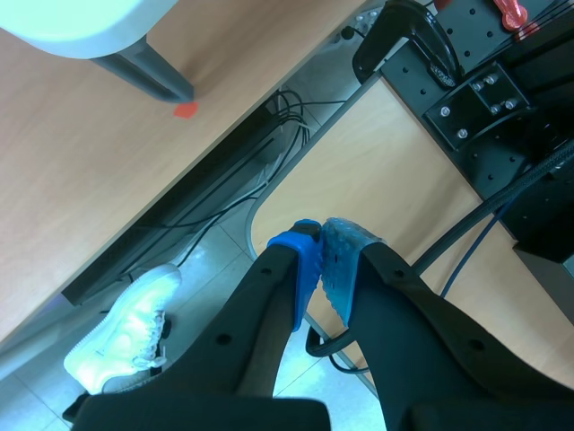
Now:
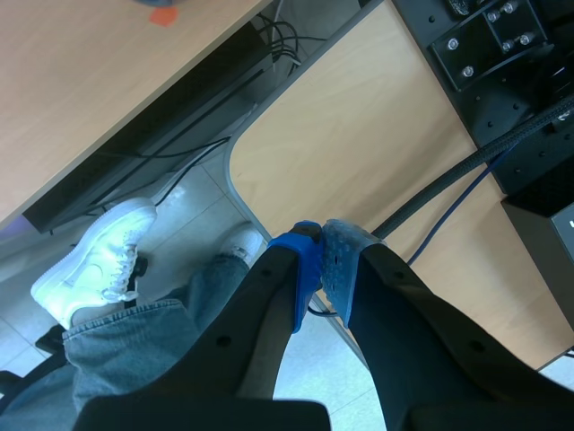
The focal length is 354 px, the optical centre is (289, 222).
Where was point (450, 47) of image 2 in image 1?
[443, 114]
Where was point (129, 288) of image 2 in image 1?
[157, 354]
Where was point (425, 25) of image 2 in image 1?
[418, 97]
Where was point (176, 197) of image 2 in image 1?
[196, 257]
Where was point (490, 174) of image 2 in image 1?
[498, 223]
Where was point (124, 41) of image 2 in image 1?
[152, 134]
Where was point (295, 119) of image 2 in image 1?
[308, 188]
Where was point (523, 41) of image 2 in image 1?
[508, 106]
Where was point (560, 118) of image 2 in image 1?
[557, 167]
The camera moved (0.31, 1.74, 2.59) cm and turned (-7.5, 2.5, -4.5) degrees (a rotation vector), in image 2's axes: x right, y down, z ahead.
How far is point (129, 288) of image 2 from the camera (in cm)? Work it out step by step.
Match in image 1: (157, 354)
Lens distortion: small
Corrected for the turn = (157, 354) rotated by (7.5, -2.5, 4.5) degrees = (136, 294)
Parallax in x = 136 − 129 = 7 px, too small to triangulate
Depth by eye ≈ 73.7 cm
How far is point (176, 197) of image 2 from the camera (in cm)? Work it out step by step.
Match in image 1: (196, 257)
Lens distortion: small
Corrected for the turn = (196, 257) rotated by (7.5, -2.5, 4.5) degrees = (179, 203)
Parallax in y = 203 − 197 = 6 px, too small to triangulate
Depth by eye ≈ 114.8 cm
